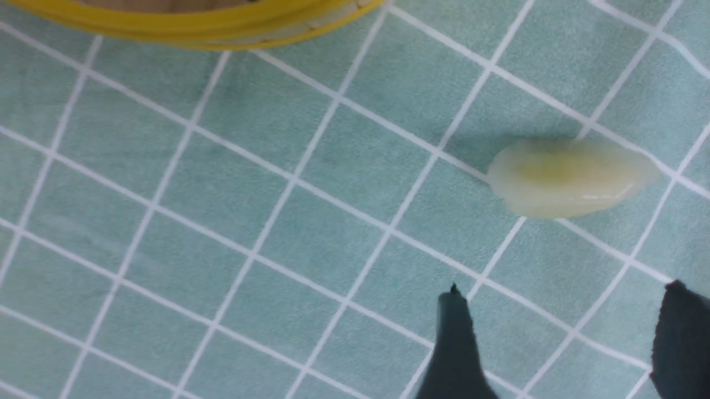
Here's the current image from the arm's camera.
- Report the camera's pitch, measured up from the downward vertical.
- Approx. 13 degrees.
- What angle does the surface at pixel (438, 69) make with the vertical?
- Approx. 90 degrees.
